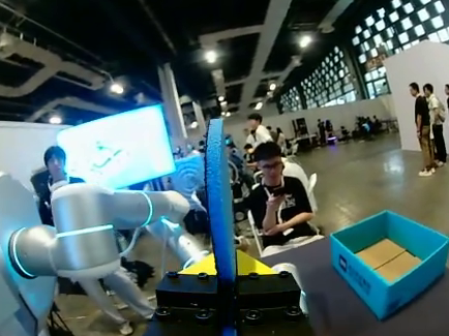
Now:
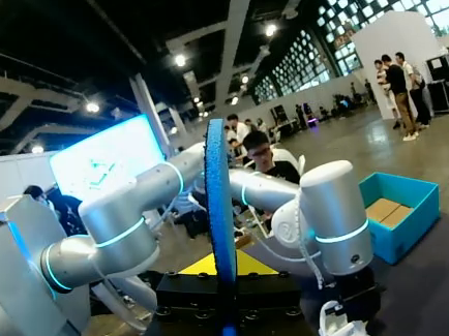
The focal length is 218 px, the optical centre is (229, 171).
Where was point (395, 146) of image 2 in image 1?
[410, 179]
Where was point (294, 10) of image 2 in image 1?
[331, 25]
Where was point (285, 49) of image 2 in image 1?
[316, 62]
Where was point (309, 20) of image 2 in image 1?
[345, 37]
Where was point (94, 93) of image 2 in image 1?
[120, 75]
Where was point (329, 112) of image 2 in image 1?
[350, 133]
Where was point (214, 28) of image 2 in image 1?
[249, 30]
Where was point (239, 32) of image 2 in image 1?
[273, 38]
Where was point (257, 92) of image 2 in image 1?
[282, 101]
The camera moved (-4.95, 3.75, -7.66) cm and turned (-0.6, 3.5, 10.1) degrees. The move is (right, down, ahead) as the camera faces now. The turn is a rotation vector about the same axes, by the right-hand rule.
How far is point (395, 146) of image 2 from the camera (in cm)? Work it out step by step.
Same point in image 1: (410, 179)
Lens distortion: too large to triangulate
Depth ≈ 315.5 cm
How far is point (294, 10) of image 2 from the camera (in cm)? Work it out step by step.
Same point in image 1: (331, 25)
Lens distortion: too large to triangulate
Depth ≈ 496.2 cm
